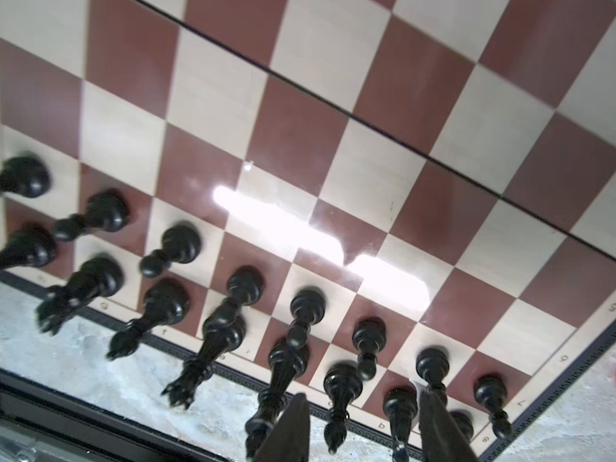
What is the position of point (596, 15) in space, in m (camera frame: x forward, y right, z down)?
(0.078, 0.086, -0.061)

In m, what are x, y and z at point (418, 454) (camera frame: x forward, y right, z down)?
(0.163, 0.063, 0.120)

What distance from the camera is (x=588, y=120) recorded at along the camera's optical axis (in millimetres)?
87

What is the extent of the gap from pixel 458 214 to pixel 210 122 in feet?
0.324

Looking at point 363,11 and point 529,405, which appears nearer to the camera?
point 363,11

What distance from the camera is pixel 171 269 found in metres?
0.153

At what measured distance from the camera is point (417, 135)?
0.104 metres

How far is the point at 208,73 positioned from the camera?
0.115 meters

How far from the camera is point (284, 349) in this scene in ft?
0.482

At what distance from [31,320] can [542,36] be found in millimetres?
289

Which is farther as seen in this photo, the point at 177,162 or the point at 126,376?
the point at 126,376

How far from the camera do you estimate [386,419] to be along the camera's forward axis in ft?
0.520

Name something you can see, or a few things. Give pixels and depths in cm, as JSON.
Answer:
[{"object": "square brown-and-cream chessboard", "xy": [386, 111], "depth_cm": 10.4}]

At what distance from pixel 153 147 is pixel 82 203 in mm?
45

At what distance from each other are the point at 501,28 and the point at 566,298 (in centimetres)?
10.1

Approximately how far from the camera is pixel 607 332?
0.360 ft

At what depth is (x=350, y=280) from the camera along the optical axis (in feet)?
0.433

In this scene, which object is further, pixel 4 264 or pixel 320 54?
pixel 4 264
